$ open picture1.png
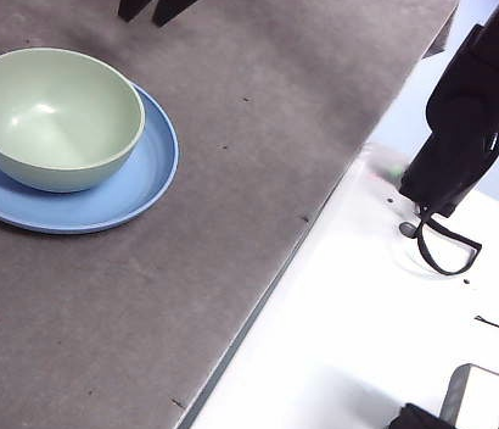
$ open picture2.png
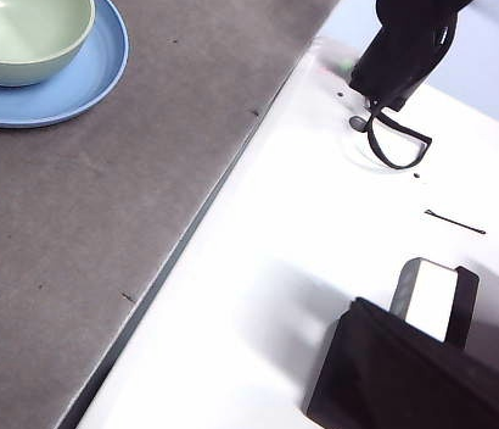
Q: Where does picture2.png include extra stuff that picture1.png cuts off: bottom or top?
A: Bottom
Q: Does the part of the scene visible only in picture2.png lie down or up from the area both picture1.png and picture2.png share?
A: Down
